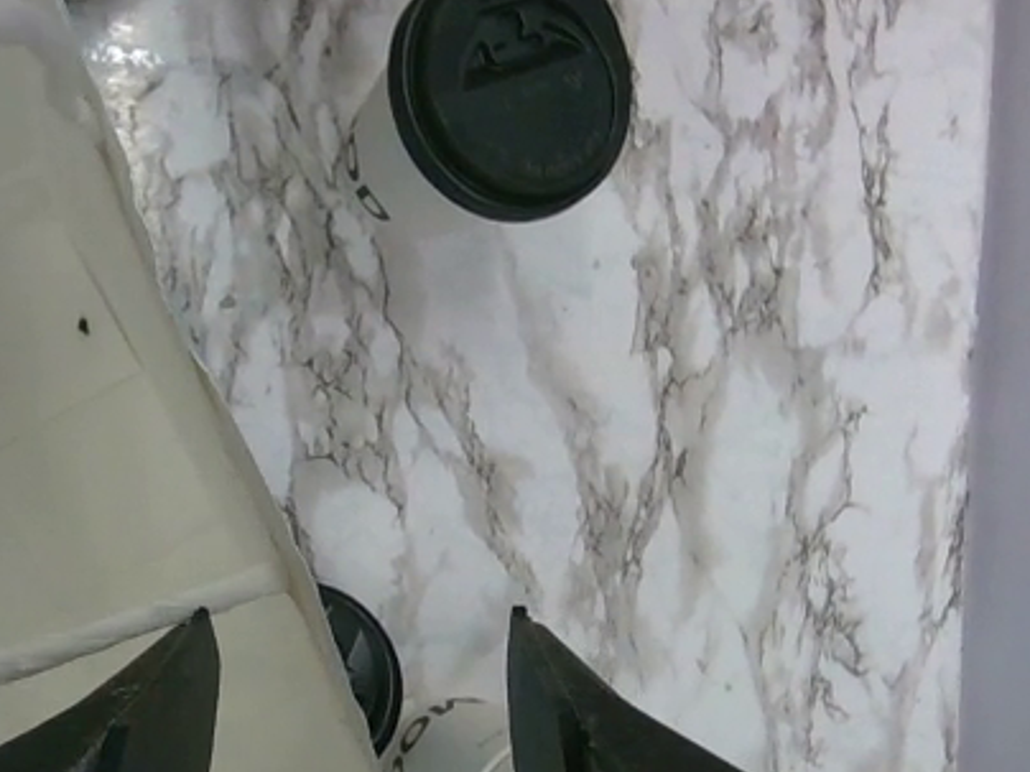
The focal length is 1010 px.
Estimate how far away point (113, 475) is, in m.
0.408
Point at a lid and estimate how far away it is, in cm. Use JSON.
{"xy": [508, 67], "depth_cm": 33.5}
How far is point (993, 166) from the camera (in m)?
0.568
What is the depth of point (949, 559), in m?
0.575
